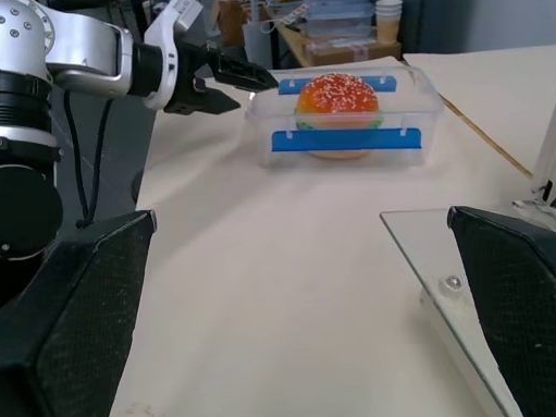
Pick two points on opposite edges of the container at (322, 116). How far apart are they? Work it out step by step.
Actual span ≈ 18.5 cm
Edges: (246, 117), (439, 115)
Apparent span = √((439 - 246)² + (117 - 115)²) = 193 px
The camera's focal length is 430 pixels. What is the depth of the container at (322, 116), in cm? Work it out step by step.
Distance = focal length × actual span / apparent span = 430 × 18.5 / 193 = 41.2 cm
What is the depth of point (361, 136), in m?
0.415
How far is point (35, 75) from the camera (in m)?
0.313
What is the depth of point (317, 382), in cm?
25.5
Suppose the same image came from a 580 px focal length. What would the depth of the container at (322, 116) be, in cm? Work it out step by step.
Distance = focal length × actual span / apparent span = 580 × 18.5 / 193 = 55.6 cm
